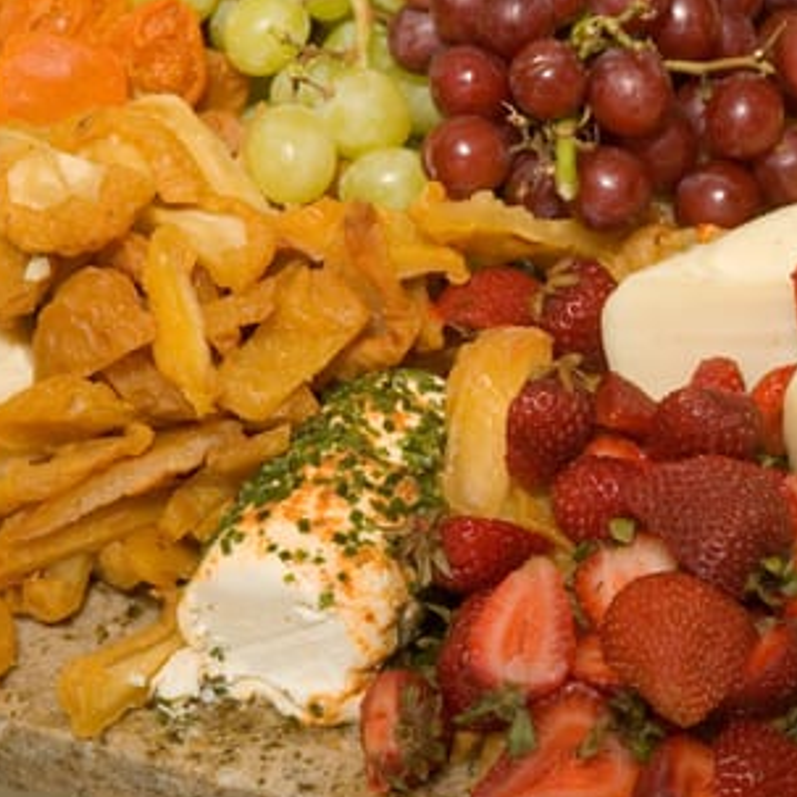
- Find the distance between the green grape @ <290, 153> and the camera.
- approx. 69.7 cm
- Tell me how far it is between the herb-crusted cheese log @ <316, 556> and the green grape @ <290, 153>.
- approx. 13.3 cm
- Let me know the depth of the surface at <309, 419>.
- approx. 65.0 cm
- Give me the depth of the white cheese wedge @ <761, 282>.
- approx. 66.2 cm
